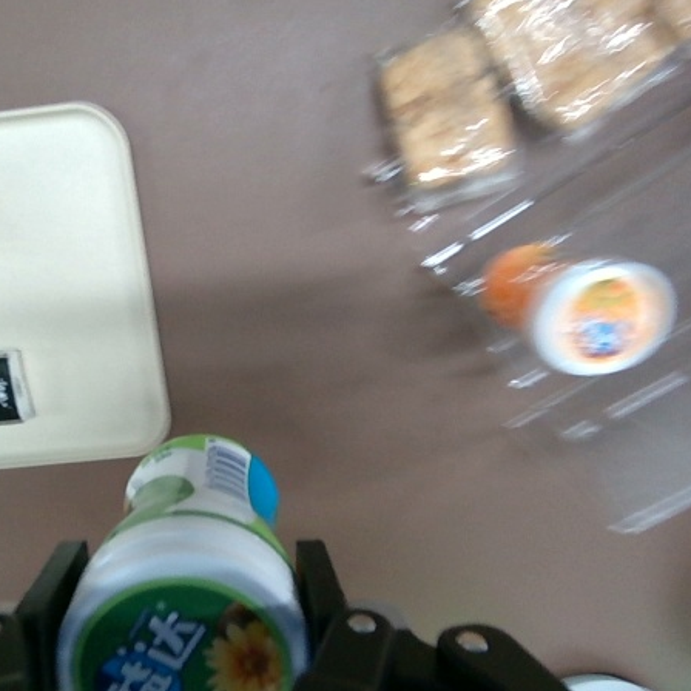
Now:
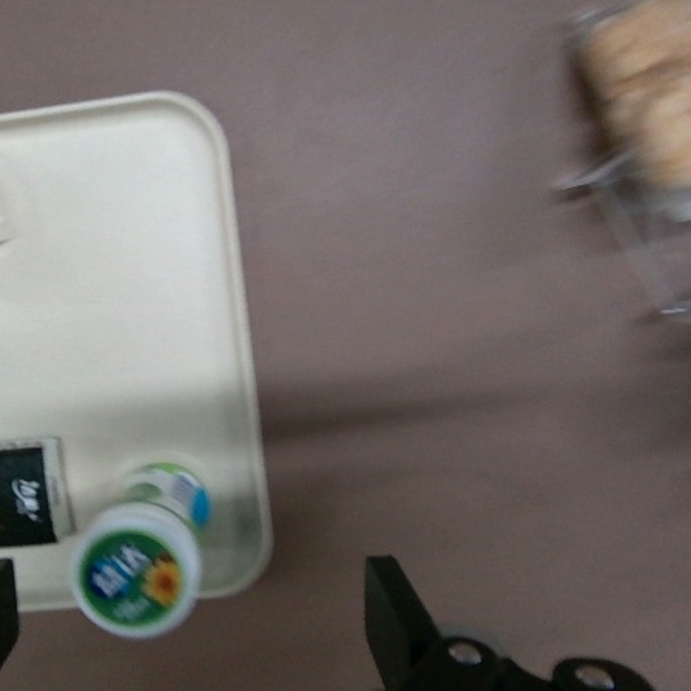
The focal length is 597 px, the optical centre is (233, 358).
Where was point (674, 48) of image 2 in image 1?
[426, 89]
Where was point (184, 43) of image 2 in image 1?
[95, 62]
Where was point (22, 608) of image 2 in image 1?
[0, 466]
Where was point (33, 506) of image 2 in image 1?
[3, 397]
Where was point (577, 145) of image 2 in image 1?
[376, 145]
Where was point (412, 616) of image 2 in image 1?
on the gripper
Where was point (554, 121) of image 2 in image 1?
[361, 127]
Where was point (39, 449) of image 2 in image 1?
[5, 359]
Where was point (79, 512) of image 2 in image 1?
[36, 401]
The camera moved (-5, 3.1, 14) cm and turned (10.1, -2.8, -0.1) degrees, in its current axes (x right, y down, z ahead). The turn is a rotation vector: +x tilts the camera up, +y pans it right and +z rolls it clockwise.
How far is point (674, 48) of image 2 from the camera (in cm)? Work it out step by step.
Match in image 1: (426, 89)
Lens distortion: small
With the camera's turn undone = (426, 89) rotated by (-10.1, 2.8, 0.1) degrees = (446, 204)
Disparity in x = 446 - 674 = -228 px
Pixels from centre = 446 - 233 = 213 px
Depth = (focal length * move right - pixels from centre * move ahead) / disparity = (597 * (-5) - 213 * 14) / (-228) = (-2985 - 2982) / (-228) = -5967 / (-228) = 26.2 cm
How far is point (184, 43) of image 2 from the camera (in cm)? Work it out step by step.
Match in image 1: (95, 62)
Lens distortion: small
With the camera's turn undone = (95, 62) rotated by (-10.1, 2.8, 0.1) degrees = (134, 186)
Disparity in y = 186 - 43 = 143 px
Pixels from centre = 186 - 358 = -172 px
Depth = (focal length * move down - pixels from centre * move ahead) / disparity = (597 * 3.1 - (-172) * 14) / 143 = (1850.7 - (-2408)) / 143 = 4258.7 / 143 = 29.8 cm
